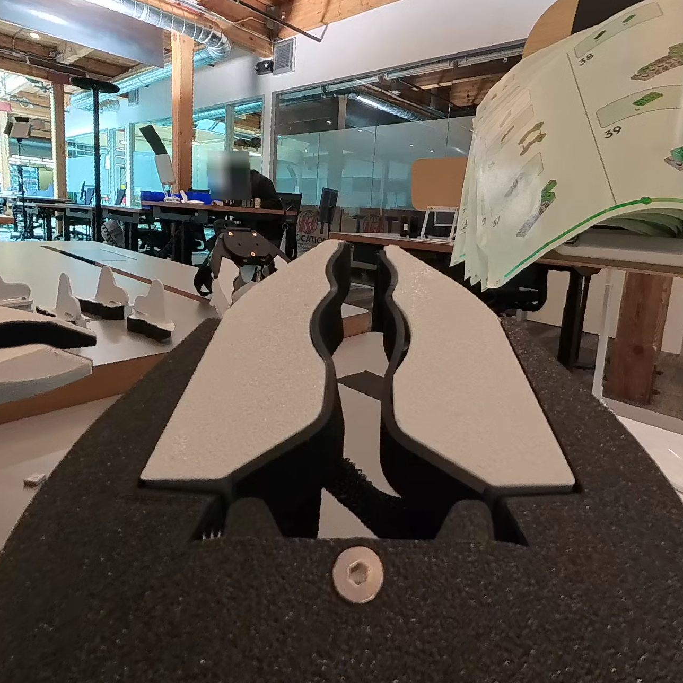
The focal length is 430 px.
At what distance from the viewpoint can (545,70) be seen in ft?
0.99

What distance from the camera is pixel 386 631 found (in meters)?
0.05

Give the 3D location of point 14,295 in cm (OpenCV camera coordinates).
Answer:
(-37.8, -6.1, 51.6)

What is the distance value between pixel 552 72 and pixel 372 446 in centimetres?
31.7

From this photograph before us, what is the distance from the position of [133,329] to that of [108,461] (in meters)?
0.45

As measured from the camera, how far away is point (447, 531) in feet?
0.20

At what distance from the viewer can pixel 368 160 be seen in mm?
4639

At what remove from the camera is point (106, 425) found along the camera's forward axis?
76 mm

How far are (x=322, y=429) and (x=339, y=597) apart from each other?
0.03 metres

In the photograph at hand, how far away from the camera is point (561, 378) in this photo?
80mm

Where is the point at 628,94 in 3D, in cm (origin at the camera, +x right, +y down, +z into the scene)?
(17.8, -15.3, 23.4)

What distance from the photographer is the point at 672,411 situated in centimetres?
205.8

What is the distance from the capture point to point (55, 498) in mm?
67

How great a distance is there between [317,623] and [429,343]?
52mm

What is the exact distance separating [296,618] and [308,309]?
2.33 inches

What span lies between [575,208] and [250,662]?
26.1 cm

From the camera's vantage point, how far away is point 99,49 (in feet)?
13.65

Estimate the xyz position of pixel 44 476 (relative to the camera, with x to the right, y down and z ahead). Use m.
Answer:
(-0.177, 0.077, 0.283)
